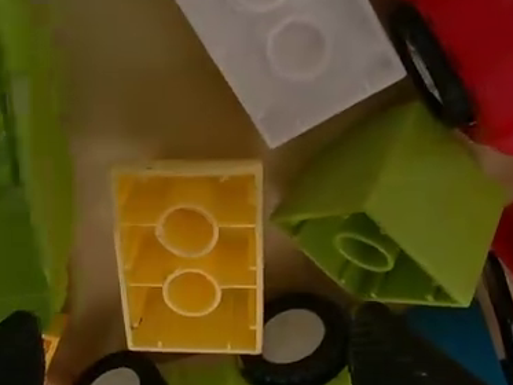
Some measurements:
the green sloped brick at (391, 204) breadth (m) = 0.043
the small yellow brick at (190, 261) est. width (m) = 0.032
